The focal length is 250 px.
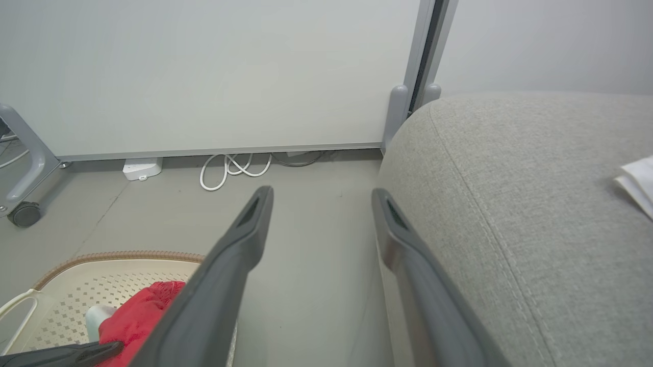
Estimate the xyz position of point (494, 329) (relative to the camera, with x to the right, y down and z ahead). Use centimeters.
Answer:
(10.7, 9.3, 15.0)

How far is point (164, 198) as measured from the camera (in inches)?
25.81

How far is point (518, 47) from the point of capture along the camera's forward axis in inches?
20.50

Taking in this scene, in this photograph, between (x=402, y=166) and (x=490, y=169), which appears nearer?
(x=490, y=169)

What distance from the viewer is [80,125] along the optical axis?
1.969 feet

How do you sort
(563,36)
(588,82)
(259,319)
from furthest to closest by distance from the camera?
(588,82) > (563,36) > (259,319)

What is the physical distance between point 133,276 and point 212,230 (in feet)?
0.658

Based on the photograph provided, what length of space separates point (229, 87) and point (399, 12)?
0.387 m

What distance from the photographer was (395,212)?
0.302 ft

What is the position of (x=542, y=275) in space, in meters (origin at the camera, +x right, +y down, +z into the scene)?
(0.135, 0.059, 0.148)

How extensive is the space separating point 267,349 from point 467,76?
2.300ft

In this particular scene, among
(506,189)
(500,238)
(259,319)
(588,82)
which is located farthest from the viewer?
(588,82)

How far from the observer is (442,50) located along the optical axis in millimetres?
527

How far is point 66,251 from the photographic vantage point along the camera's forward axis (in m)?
0.540

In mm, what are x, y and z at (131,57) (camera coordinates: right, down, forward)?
(-400, -257, 501)

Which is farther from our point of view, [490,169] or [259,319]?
[259,319]

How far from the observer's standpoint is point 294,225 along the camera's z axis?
1.955 feet

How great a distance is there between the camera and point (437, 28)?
1.625 ft

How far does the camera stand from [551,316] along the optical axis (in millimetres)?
134

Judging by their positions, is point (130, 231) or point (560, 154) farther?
point (130, 231)

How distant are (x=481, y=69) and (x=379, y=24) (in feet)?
0.875

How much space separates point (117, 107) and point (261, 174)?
376 mm

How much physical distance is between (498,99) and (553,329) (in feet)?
0.860
